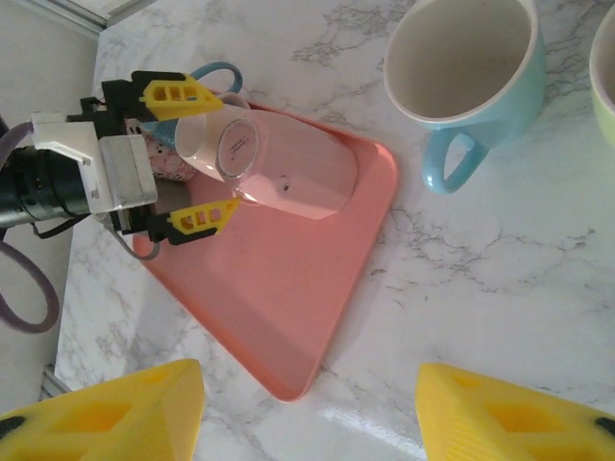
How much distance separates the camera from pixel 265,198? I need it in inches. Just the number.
12.1
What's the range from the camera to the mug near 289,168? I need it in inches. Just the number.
11.6
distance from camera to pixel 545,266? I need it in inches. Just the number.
10.2
